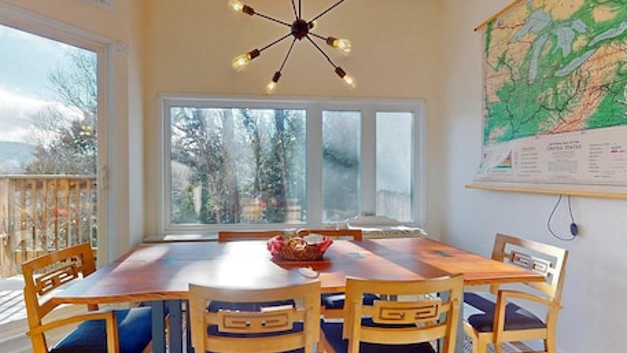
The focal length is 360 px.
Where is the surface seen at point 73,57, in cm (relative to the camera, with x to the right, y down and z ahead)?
(-175, -87, 252)

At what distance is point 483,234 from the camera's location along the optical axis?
9.99 ft

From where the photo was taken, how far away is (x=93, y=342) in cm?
152

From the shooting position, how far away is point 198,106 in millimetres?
3345

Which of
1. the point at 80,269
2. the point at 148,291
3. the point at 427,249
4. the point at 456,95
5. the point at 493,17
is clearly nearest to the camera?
the point at 148,291

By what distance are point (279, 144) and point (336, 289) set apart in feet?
7.28

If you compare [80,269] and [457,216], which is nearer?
[80,269]

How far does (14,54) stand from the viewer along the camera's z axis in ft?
7.30

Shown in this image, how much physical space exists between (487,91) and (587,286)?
150 cm

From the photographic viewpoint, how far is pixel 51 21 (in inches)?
90.0

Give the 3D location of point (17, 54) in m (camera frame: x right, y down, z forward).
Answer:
(-1.94, -0.80, 2.24)

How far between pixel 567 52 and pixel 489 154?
0.87m

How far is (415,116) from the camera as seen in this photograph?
3.76m

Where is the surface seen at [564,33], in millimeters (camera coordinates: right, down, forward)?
(1471, -841, 2278)

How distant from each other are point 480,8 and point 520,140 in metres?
1.20

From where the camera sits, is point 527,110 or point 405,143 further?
point 405,143

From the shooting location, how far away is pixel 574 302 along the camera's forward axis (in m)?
2.26

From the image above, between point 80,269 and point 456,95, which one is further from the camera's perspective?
point 456,95

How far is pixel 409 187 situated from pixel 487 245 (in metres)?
0.97

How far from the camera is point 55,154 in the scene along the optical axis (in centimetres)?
243

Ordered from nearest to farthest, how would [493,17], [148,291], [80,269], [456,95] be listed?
[148,291] < [80,269] < [493,17] < [456,95]

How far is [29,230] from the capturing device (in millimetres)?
2317

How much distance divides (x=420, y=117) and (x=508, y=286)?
174cm
